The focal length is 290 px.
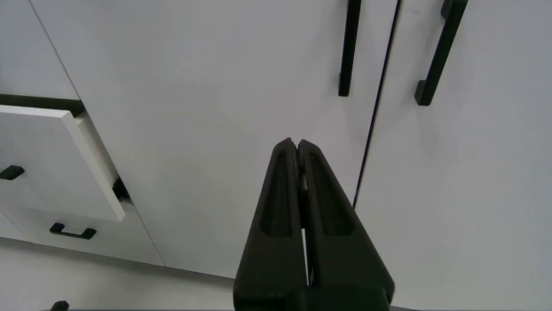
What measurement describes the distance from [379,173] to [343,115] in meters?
0.095

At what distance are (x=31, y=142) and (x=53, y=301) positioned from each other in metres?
0.495

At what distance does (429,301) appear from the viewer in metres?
0.540

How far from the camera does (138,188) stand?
1.616 feet

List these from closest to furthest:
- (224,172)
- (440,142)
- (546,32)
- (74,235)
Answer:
(546,32) < (440,142) < (224,172) < (74,235)

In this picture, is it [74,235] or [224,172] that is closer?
[224,172]

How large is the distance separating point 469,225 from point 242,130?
0.334 m

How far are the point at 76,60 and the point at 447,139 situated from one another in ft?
1.467

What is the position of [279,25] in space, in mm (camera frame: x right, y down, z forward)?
(4, -125, 281)

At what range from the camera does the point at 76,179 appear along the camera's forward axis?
0.485 meters

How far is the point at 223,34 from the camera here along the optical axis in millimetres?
297

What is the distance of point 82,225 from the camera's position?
2.028ft

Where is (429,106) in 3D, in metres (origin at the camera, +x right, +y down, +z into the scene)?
(0.160, -0.051, 0.300)

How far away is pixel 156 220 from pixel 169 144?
0.204 meters

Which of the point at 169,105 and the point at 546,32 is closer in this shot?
the point at 546,32

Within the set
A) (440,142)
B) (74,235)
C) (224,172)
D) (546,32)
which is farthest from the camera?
(74,235)

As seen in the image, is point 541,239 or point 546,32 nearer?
point 546,32

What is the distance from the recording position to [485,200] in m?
0.363

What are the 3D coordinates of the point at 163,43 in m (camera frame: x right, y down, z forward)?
(-0.122, -0.122, 0.317)

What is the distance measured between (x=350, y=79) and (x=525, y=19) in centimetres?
14.7

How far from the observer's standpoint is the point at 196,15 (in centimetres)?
29.1

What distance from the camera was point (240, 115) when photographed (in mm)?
357

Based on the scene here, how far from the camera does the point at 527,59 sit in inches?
10.10
